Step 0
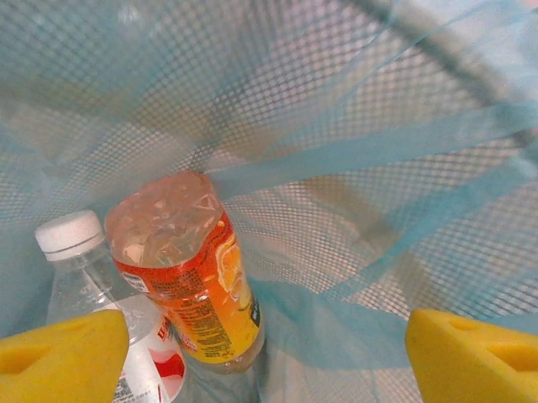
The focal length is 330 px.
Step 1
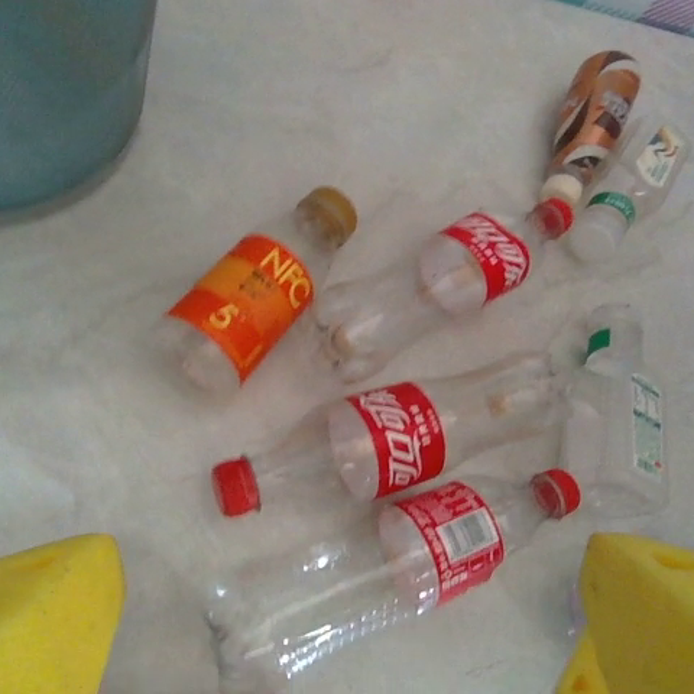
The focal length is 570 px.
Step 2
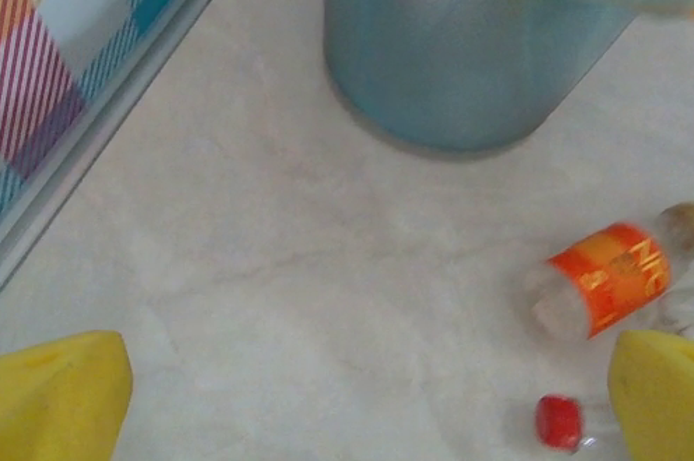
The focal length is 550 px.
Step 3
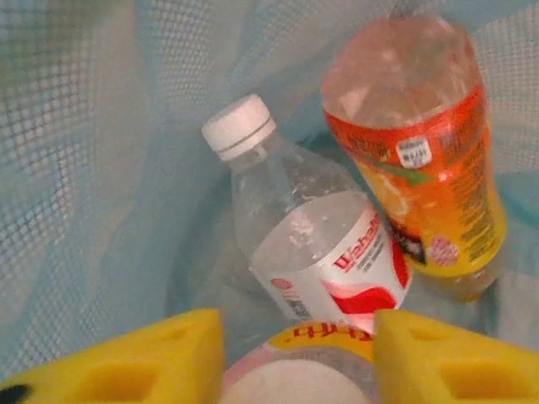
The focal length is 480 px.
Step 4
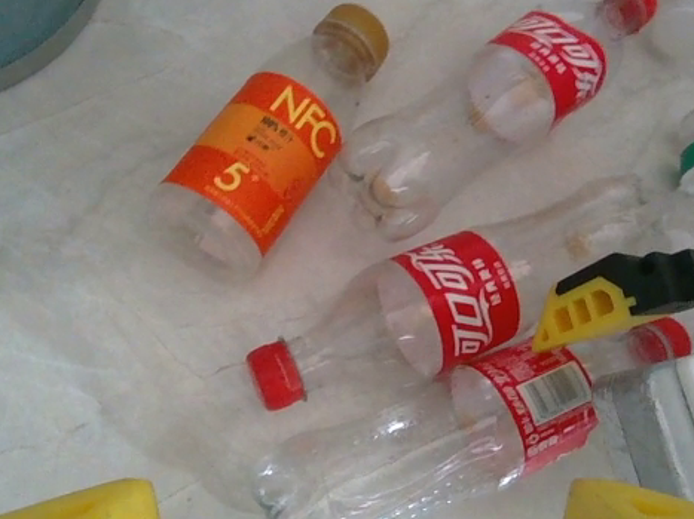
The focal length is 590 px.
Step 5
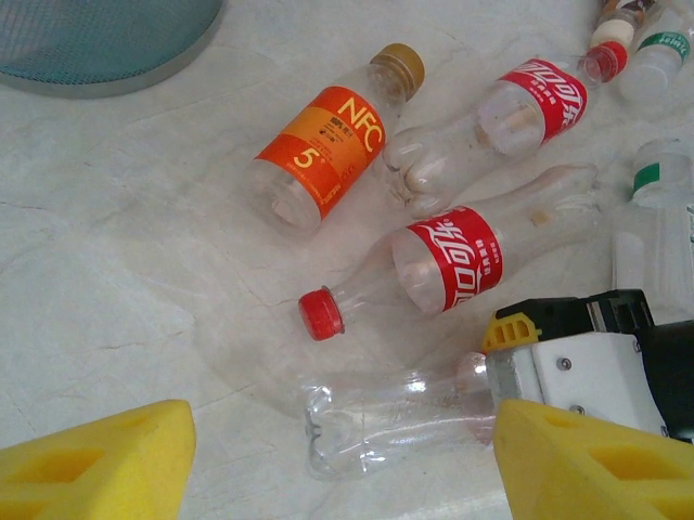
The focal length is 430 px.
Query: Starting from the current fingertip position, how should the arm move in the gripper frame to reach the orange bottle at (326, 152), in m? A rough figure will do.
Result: left by 0.01 m, up by 0.02 m and forward by 0.19 m
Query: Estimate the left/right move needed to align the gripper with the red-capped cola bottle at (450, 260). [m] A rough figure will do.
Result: right by 0.07 m
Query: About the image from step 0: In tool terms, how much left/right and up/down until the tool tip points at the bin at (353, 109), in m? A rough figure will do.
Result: right by 0.03 m and up by 0.05 m
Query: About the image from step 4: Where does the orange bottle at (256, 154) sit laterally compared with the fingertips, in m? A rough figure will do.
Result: left by 0.04 m
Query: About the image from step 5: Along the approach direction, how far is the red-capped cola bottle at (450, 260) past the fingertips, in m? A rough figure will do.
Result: 0.16 m
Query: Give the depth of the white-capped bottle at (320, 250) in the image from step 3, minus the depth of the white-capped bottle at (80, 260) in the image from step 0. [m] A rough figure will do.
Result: 0.03 m
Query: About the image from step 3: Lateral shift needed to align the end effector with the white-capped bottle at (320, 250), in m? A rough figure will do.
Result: right by 0.01 m
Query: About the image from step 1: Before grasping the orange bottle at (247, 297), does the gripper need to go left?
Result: yes
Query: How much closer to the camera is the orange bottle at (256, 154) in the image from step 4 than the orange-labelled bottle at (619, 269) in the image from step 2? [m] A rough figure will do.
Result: 0.10 m
